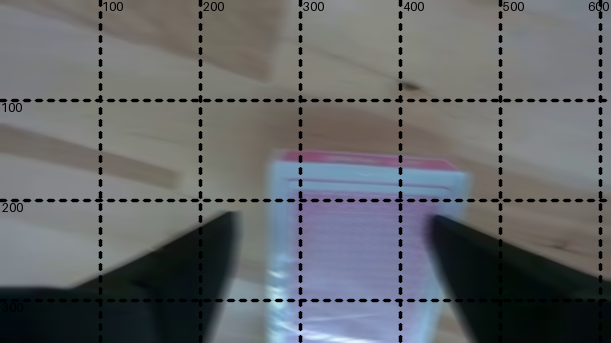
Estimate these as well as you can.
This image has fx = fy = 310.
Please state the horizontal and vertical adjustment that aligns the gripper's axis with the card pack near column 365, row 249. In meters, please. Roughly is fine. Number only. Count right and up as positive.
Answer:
[+0.01, -0.01]
